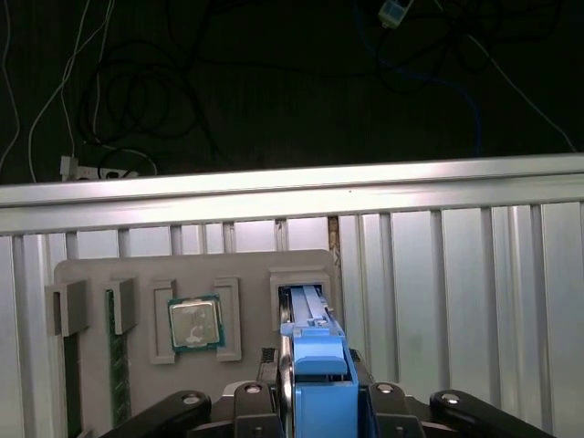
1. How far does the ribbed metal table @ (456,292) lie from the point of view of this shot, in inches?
11.0 inches
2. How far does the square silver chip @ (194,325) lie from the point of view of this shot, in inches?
10.0 inches
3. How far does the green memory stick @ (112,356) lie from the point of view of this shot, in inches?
9.6 inches
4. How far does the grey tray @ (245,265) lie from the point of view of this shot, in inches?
10.5 inches
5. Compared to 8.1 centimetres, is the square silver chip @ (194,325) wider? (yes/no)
No
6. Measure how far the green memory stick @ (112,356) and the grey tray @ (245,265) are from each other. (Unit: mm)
109 millimetres
